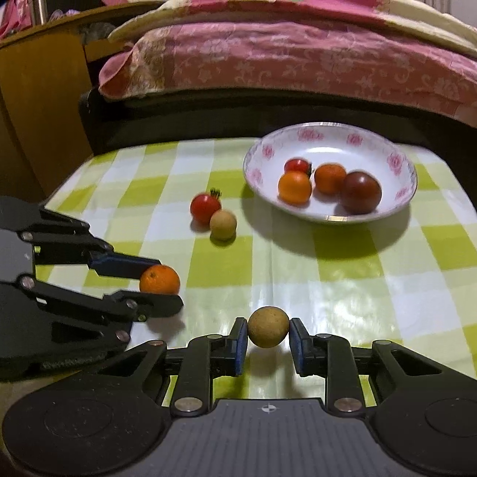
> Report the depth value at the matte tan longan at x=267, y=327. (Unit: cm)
13.6 centimetres.
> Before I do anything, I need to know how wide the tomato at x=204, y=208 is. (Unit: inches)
1.5 inches.
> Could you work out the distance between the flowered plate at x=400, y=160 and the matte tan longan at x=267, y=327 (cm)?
24.8 centimetres.
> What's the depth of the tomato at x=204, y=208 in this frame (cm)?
25.0 centimetres.
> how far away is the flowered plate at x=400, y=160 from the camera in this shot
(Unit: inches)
10.6 inches.
